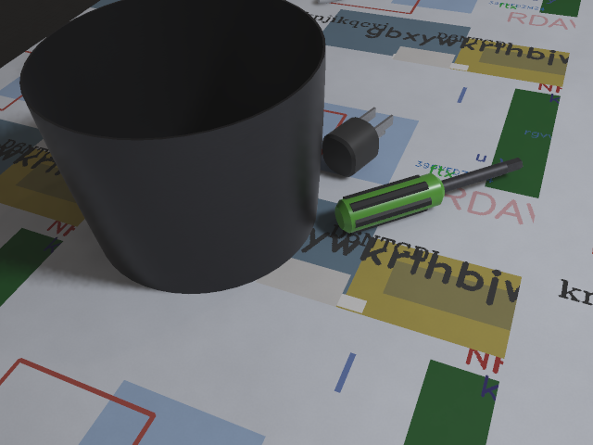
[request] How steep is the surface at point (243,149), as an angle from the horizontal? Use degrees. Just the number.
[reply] 88
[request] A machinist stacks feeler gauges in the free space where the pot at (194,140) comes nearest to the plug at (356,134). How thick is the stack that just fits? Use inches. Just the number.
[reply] 0.4
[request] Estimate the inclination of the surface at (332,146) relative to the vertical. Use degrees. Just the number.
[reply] 0
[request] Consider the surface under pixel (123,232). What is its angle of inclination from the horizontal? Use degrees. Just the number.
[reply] 86
